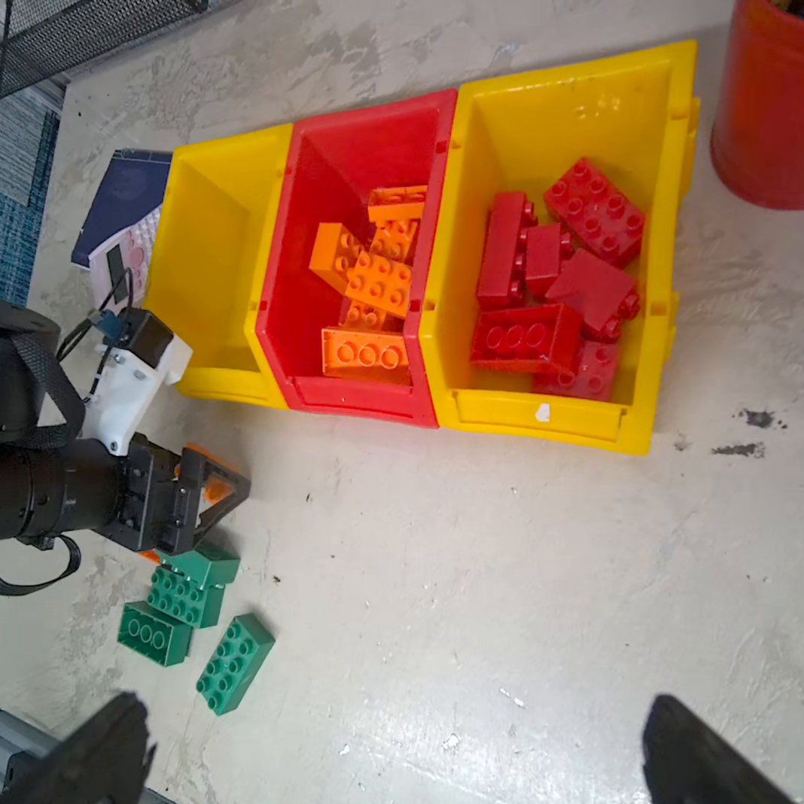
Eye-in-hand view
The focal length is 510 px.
> Is the yellow bin seen at x=611, y=111 wider than 80 millimetres in width?
Yes
> In the image, should the green lego seen at x=185, y=600 move up or down to reach the yellow bin seen at x=611, y=111?
Up
> If the robot picked up the green lego seen at x=185, y=600, would it need to carry it left or right to reach the yellow bin seen at x=611, y=111?
Right
> Which horizontal direction does the green brick seen at x=240, y=653 take toward the yellow bin seen at x=611, y=111 in this image, right or left?
Right
> From what you can see on screen, is the green brick seen at x=240, y=653 up or down from the yellow bin seen at x=611, y=111?
Down
> Is the green lego seen at x=185, y=600 farther from the camera than the yellow bin seen at x=611, y=111? Answer farther if so, closer if not.
Farther
